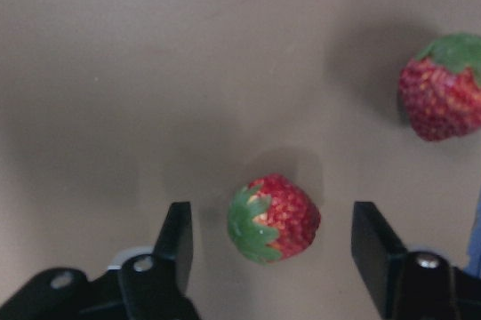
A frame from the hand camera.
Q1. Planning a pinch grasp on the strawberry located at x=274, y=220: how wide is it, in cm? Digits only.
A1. 3.1

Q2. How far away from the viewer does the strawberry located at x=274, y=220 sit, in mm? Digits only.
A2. 140

